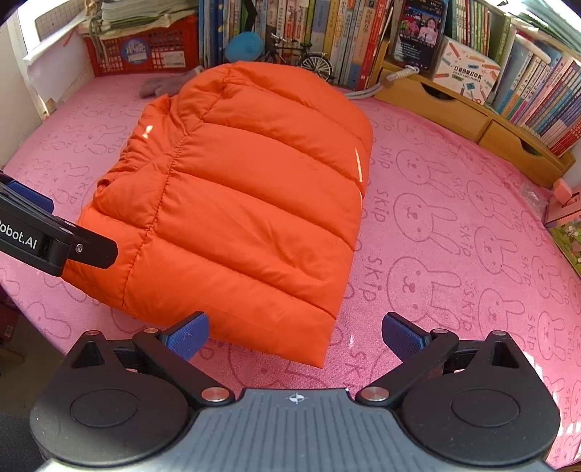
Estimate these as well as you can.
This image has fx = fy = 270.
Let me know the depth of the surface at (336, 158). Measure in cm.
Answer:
22.9 cm
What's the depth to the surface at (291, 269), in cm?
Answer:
18.2 cm
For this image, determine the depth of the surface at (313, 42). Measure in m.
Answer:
0.431 m
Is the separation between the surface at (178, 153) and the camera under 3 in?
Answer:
no
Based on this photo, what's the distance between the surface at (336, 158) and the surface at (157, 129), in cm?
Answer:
17.2 cm
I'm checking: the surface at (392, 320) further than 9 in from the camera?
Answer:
no
